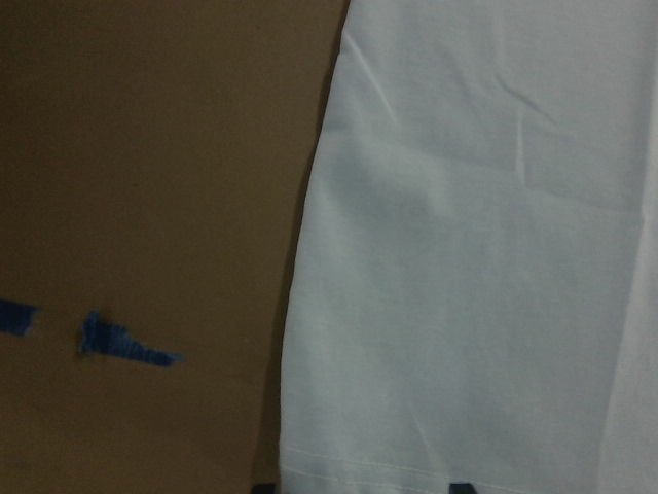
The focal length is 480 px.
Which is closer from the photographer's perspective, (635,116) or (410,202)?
(410,202)

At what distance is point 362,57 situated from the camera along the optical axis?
186 mm

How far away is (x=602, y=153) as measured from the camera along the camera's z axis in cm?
20.4

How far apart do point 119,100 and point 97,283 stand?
6.4cm

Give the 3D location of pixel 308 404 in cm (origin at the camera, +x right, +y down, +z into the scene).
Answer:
(-0.7, 5.6, 17.1)

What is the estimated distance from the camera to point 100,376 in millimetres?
159

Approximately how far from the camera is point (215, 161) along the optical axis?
172 millimetres

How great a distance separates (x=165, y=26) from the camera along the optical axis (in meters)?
0.172

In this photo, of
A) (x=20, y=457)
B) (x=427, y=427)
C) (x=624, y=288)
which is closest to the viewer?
(x=20, y=457)

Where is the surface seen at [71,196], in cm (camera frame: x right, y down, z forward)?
(-8.7, -1.8, 16.2)

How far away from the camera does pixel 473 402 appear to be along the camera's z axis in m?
0.184

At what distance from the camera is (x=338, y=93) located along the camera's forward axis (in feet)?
0.600

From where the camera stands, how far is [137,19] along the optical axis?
0.171m

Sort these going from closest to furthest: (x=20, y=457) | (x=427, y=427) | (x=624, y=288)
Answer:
(x=20, y=457) < (x=427, y=427) < (x=624, y=288)

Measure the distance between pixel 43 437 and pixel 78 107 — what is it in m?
0.110

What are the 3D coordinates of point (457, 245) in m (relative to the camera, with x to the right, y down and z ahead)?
(0.050, -0.002, 0.188)

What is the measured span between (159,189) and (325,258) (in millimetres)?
63

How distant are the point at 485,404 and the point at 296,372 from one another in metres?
0.075

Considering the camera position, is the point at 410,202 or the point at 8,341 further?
the point at 410,202

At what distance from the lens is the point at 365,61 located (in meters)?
0.186

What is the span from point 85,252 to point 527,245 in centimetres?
16.6

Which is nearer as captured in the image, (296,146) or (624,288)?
(296,146)
